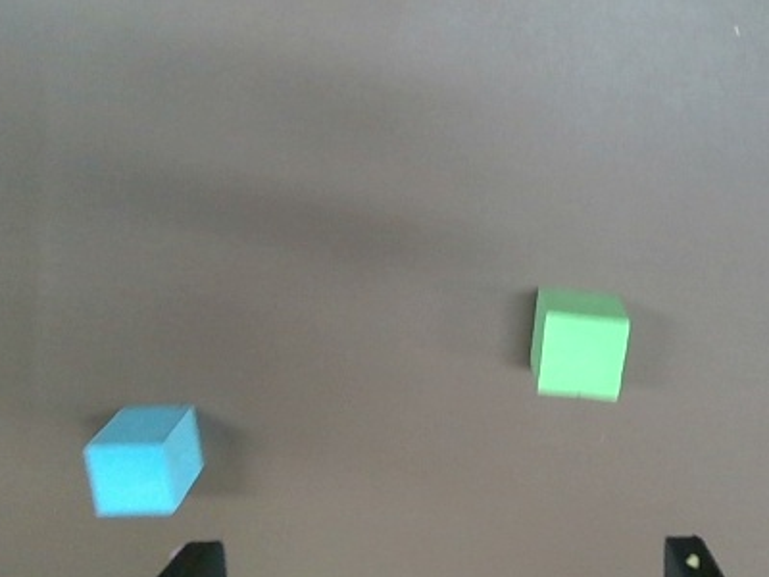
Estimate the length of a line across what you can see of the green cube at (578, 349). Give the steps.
Actual size ≈ 7.6 cm
Endpoints: (574, 396), (585, 293)
Size in the image = √((585 − 574)² + (396 − 293)²) = 104 px
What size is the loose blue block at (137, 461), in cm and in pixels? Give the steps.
Actual size ≈ 8.6 cm
Endpoints: (85, 461), (202, 461)
Size in the image = 202 − 85 = 117 px
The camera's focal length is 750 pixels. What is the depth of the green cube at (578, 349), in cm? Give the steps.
Distance from the camera = focal length × actual size / size in the image = 750 × 7.6 / 104 = 54.8 cm
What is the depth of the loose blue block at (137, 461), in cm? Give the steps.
Distance from the camera = focal length × actual size / size in the image = 750 × 8.6 / 117 = 55.1 cm
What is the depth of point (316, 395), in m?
0.597
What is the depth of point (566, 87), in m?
0.523
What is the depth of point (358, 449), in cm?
61.1
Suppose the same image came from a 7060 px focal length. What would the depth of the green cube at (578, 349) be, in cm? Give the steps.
Distance from the camera = focal length × actual size / size in the image = 7060 × 7.6 / 104 = 515.9 cm
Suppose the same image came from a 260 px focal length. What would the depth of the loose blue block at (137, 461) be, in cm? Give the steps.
Distance from the camera = focal length × actual size / size in the image = 260 × 8.6 / 117 = 19.1 cm
